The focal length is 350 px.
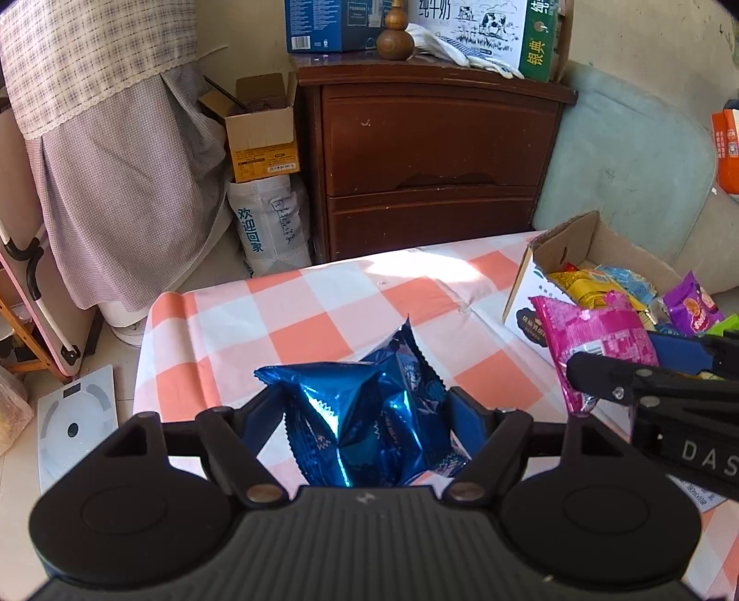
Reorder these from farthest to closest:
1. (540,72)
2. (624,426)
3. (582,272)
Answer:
(540,72) → (582,272) → (624,426)

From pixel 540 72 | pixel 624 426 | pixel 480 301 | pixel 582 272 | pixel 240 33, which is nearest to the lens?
pixel 624 426

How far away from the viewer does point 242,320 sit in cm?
30.1

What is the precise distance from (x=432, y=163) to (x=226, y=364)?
0.45m

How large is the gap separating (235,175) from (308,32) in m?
0.32

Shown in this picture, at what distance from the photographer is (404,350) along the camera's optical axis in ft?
0.49

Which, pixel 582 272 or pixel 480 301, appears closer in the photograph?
pixel 582 272

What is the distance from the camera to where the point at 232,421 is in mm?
98

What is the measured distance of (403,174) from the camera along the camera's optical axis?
538 millimetres

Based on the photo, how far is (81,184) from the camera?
1.235 feet

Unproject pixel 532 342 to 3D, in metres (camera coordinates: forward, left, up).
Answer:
(0.275, -0.146, -0.028)

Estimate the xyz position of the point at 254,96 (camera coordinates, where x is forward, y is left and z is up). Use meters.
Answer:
(0.703, 0.275, 0.530)

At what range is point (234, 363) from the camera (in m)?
0.27

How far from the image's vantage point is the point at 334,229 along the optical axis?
59.0cm

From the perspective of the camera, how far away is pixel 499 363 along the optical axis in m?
0.27

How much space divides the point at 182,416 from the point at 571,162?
2.313ft

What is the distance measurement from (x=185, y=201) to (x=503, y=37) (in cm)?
61.0

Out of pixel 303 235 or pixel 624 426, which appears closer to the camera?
pixel 624 426

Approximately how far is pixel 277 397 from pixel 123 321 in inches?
26.54

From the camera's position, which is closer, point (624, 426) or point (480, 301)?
point (624, 426)

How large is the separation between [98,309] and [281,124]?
0.69m

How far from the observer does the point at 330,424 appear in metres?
0.12

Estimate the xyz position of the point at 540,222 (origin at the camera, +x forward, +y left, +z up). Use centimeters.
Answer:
(66.4, -38.1, 19.2)
